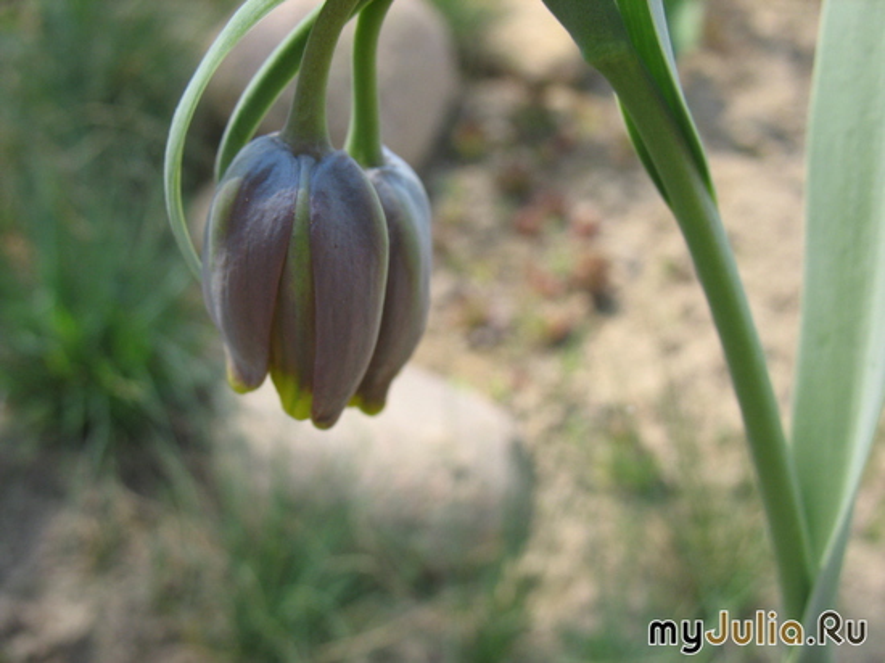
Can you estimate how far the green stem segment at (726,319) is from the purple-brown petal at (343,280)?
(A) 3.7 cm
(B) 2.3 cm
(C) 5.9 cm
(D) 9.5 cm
(A)
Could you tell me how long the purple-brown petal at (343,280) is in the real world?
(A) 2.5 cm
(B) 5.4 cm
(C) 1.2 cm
(A)
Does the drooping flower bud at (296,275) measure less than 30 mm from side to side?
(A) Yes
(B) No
(A)
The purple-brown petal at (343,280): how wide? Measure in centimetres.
0.7 cm
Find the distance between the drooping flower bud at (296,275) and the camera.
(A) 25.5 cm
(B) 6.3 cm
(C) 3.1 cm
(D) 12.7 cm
(D)
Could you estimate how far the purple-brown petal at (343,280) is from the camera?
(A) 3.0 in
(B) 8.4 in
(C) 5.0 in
(C)
